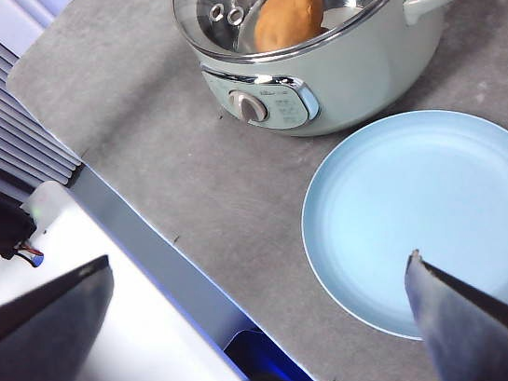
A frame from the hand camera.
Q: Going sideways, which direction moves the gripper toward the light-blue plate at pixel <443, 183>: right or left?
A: Right.
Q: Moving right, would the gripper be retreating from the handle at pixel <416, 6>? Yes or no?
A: No.
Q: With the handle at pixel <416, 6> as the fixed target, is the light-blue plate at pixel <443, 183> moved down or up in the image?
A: Up.
